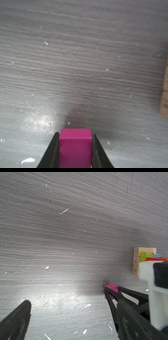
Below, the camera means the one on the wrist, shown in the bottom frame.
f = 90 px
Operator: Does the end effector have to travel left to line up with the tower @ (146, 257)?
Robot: No.
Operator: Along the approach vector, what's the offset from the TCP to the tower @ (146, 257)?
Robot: 0.154 m.
